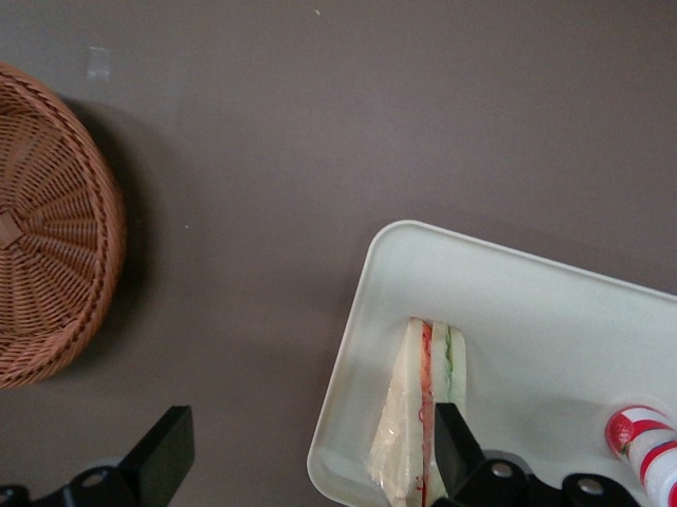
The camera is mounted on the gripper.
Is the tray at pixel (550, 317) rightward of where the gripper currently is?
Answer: Yes
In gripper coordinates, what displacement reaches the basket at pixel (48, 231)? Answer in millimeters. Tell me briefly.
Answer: Move 267 mm left, 41 mm up and 238 mm forward.
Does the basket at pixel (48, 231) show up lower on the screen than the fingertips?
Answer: No.
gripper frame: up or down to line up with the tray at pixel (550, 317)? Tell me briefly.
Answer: It's down in the gripper's frame.
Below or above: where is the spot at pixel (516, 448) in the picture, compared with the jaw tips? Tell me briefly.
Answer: In the picture, the spot at pixel (516, 448) is below the jaw tips.
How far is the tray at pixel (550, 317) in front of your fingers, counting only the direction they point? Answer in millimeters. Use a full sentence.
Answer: Ignoring sideways offset, the tray at pixel (550, 317) is ahead of the fingertips along the gripper's pointing direction by 168 mm.
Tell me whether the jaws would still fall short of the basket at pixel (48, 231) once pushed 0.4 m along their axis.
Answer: No
